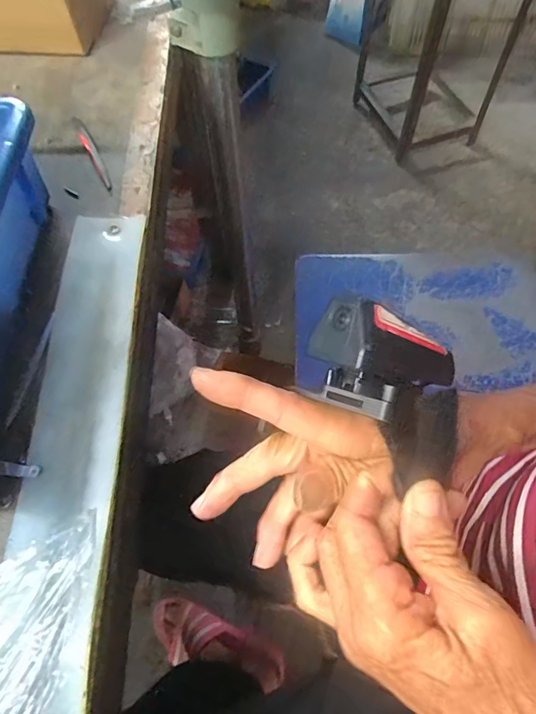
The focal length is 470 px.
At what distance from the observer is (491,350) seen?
2.960ft

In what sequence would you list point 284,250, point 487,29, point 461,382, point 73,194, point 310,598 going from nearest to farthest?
1. point 310,598
2. point 73,194
3. point 461,382
4. point 284,250
5. point 487,29

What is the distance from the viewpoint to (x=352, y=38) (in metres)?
1.561

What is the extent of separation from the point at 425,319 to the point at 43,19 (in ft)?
2.526

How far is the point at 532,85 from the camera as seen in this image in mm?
1364

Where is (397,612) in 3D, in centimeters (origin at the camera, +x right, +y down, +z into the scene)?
(4.6, 9.0, 16.6)

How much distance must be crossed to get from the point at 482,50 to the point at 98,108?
62.62 inches

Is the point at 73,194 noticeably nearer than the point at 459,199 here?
Yes

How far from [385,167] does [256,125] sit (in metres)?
0.383

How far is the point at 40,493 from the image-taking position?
0.264 meters

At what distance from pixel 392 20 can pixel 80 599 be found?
1.786m

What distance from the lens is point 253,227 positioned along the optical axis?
115.1 cm

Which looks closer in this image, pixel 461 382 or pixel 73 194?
pixel 73 194

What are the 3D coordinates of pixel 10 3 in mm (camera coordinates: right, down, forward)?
(-239, -328, 435)

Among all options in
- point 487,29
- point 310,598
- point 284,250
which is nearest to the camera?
point 310,598

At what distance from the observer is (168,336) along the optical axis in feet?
3.027

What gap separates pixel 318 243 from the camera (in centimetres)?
120.3

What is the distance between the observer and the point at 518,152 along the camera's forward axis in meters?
1.319

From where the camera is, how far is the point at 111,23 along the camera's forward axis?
0.505 meters

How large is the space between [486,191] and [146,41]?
1068 mm

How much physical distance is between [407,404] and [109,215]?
0.281 metres

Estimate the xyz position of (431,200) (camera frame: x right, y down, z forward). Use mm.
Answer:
(439, -419, 1258)

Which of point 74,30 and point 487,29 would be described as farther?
point 487,29
